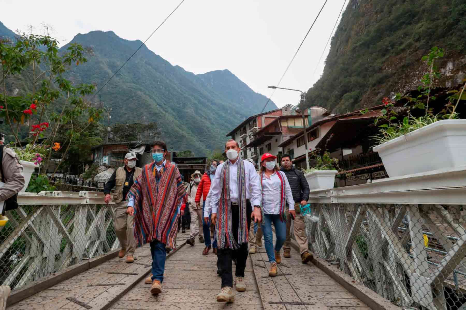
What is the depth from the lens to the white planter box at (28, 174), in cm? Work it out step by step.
Edge pixels: (23, 160), (24, 192)
Physical span parallel to the image plane ~ 36.5 cm
Span in pixels = sqrt((24 - 23)**2 + (192 - 160)**2) = 32 px
Focal length ~ 280 px
Distance from the camera = focal length * physical span / span in pixels = 280 * 36.5 / 32 = 319.4 cm
